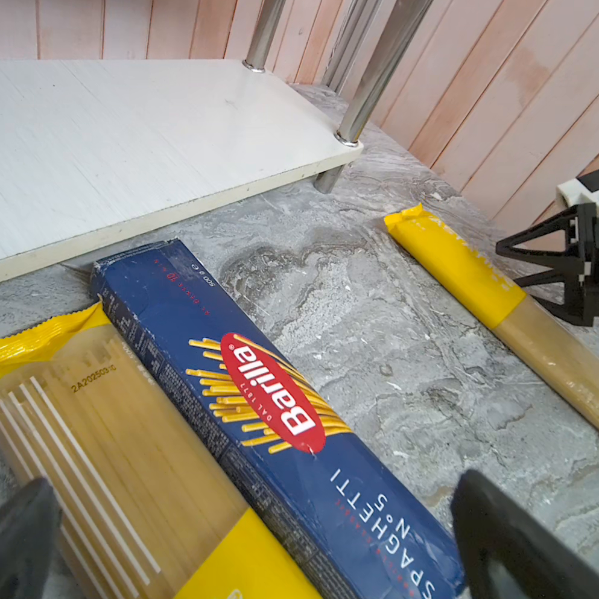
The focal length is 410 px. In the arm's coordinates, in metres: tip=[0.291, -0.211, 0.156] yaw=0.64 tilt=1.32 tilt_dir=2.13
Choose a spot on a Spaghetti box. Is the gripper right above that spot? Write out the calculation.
Spaghetti box: pixel (371, 548)
Where the gripper would land: below the picture
Error right in the picture ≈ 0.098 m
Error up in the picture ≈ 0.027 m
Picture right, in the arm's axes = (cos(yaw), sin(yaw)) = (cos(0.64), sin(0.64)) = (0.802, 0.597)
Picture up, in the arm's axes = (-sin(yaw), cos(yaw)) = (-0.597, 0.802)
Move = error right × picture right + error up × picture up = 0.098 × (0.802, 0.597) + 0.027 × (-0.597, 0.802) = (0.062, 0.080) m
Target = tip + move = (0.291, -0.211) + (0.062, 0.080) = (0.353, -0.131) m
Length of the move = √(0.062² + 0.080²) = 0.101 m
Lined up (within 0.02 m)? 0.101 ≥ 0.02, so no
